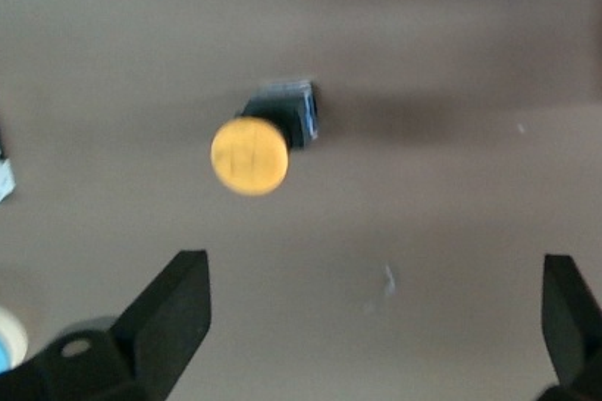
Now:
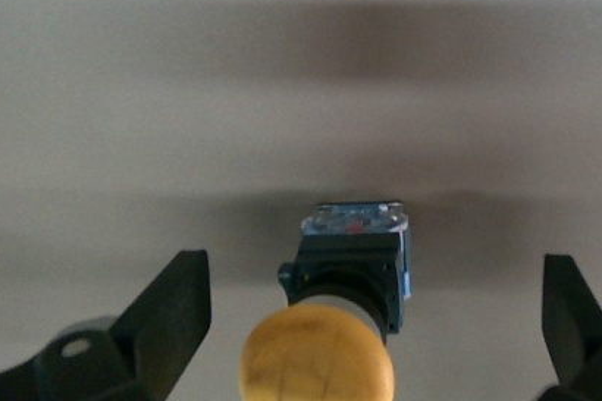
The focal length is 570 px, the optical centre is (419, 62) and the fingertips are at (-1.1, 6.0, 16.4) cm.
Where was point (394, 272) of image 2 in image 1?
[298, 114]
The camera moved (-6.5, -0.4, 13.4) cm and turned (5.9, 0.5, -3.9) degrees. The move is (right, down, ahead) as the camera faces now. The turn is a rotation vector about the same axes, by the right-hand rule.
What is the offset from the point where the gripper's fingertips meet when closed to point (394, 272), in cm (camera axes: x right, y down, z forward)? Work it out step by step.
Same point in image 1: (298, 114)
Lens distortion: small
Corrected for the turn = (298, 114) rotated by (-5.9, -0.5, 3.9) degrees = (286, 165)
Disparity in x = 286 - 394 = -108 px
Pixels from centre = 286 - 419 = -133 px
Depth = (focal length * move right - pixels from centre * move ahead) / disparity = (570 * (-6.5) - (-133) * 13.4) / (-108) = (-3705 - (-1782.2)) / (-108) = -1922.8 / (-108) = 17.8 cm
Right of the camera = (x - centre x) * depth / focal length = (394 - 419) * 17.8 / 570 = -0.8 cm
Down from the camera = (y - centre y) * depth / focal length = (272 - 62) * 17.8 / 570 = 6.6 cm
From the fingertips = (right, down, depth) - fingertips = (-0.8, 6.6, 17.8) - (-1.1, 6.0, 16.4) = (0.3, 0.6, 1.4) cm
Would the fingertips close on that exact spot? maybe
